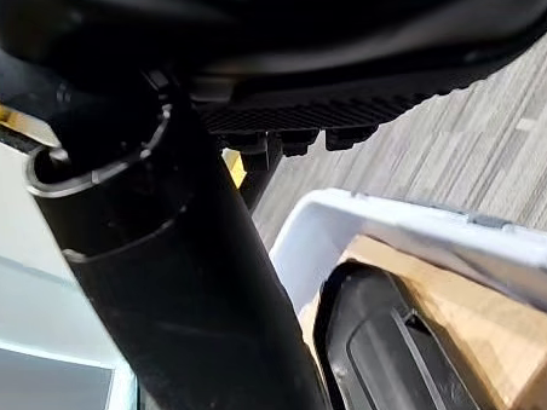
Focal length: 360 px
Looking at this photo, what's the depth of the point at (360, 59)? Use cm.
5.6 cm.
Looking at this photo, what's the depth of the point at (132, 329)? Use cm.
6.4 cm.
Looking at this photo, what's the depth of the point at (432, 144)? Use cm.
108.2 cm.
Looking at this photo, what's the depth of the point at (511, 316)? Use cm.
28.8 cm.
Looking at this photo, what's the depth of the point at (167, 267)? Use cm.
6.0 cm.
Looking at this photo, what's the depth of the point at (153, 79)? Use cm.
5.5 cm.
